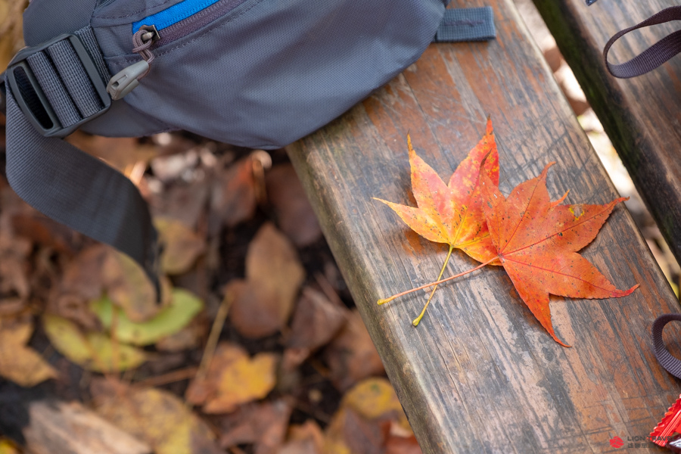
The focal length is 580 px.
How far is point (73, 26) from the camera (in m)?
0.275
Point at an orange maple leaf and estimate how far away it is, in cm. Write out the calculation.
Position in the image: (546, 244)
Opposite edges: (484, 173), (586, 297)
Apparent span = √((586 − 484)² + (297 − 173)²) = 161 px
Actual span ≈ 7.5 cm
Depth = focal length × actual span / apparent span = 580 × 7.5 / 161 = 27.0 cm
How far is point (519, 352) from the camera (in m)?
0.269
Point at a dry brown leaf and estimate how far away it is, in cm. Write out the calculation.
Position in the image: (266, 285)
Opposite edges: (253, 337), (278, 232)
Apparent span = √((278 − 253)² + (337 − 232)²) = 108 px
Actual span ≈ 8.0 cm
Depth = focal length × actual span / apparent span = 580 × 8.0 / 108 = 43.0 cm
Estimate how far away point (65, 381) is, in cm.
41.5
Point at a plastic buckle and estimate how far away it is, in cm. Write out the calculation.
Position in the image: (38, 96)
Opposite edges: (7, 88), (106, 85)
Apparent span = √((106 − 7)² + (88 − 85)²) = 99 px
Actual span ≈ 4.7 cm
Depth = focal length × actual span / apparent span = 580 × 4.7 / 99 = 27.5 cm
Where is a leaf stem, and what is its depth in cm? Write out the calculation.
Position in the image: (436, 282)
Opposite edges: (378, 303), (496, 258)
Apparent span = √((496 − 378)² + (303 − 258)²) = 126 px
Actual span ≈ 5.8 cm
Depth = focal length × actual span / apparent span = 580 × 5.8 / 126 = 26.7 cm
